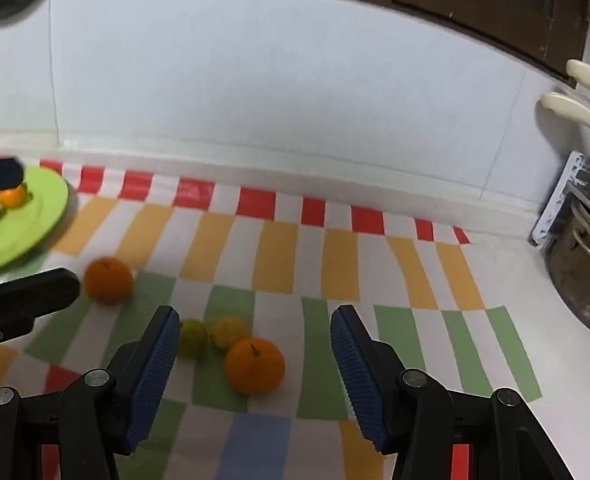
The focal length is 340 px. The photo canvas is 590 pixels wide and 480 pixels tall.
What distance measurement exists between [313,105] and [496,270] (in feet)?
0.996

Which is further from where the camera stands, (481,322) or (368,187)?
(368,187)

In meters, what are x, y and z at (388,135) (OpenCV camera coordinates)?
(0.114, -0.121, 0.381)

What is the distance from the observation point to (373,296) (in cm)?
31.7

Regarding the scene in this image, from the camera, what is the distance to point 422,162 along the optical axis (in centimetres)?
40.3

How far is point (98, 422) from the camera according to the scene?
5.9 cm

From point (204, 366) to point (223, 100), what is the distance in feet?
0.906

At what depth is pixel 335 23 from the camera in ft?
0.984

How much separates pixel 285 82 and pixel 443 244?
270 mm

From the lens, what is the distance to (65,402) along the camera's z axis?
0.060 meters

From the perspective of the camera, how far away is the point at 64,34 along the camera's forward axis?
0.907ft

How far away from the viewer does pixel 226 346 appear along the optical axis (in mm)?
229

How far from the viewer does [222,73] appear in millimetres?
330

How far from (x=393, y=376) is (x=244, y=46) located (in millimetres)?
339

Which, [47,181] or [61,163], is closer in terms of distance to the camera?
[47,181]

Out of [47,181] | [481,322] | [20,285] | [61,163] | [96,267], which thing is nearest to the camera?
[20,285]

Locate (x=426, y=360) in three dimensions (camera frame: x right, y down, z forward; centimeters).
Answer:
(11.4, 10.3, 26.4)

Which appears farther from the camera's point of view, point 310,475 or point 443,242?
point 443,242

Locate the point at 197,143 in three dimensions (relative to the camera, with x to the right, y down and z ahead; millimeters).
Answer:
(-114, -115, 380)

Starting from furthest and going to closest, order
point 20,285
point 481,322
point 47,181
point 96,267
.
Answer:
point 47,181, point 481,322, point 96,267, point 20,285

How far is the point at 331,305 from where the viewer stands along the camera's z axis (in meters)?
0.298

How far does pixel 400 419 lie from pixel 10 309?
4.72 inches

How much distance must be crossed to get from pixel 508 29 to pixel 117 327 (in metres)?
0.583
